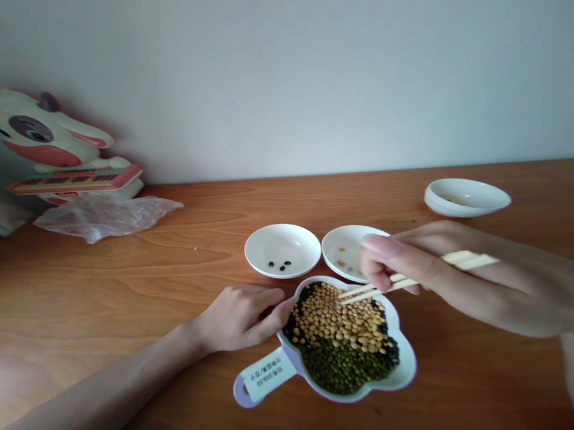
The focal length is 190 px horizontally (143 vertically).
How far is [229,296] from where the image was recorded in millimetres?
231

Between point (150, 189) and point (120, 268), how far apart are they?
1.037 feet

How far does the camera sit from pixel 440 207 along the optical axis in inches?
15.59

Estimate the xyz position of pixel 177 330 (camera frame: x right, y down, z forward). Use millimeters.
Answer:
(-136, 190, 214)

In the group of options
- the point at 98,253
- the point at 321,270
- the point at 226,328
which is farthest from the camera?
the point at 98,253

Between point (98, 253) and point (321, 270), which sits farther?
point (98, 253)

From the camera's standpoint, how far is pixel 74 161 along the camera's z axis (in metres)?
0.368

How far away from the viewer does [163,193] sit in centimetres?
48.6

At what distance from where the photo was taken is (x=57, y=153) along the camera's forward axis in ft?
1.168

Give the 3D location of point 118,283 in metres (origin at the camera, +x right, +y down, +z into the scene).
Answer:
(-0.291, 0.157, 0.286)

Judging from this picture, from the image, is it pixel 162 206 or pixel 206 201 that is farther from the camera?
pixel 206 201

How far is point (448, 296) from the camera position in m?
0.107

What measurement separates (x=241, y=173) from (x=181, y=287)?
0.997 metres

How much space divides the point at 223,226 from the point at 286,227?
0.155m

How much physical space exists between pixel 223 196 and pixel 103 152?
1.034ft

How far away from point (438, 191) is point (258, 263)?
0.428 metres

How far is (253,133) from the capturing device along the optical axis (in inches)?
43.00

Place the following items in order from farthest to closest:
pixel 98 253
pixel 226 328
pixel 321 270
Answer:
pixel 98 253 > pixel 321 270 > pixel 226 328

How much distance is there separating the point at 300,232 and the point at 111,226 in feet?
1.339

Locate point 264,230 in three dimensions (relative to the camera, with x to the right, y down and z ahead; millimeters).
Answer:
(-39, 36, 315)

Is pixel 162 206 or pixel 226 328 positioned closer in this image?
pixel 226 328

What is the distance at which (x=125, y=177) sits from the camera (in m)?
0.394

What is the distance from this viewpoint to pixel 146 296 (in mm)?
270
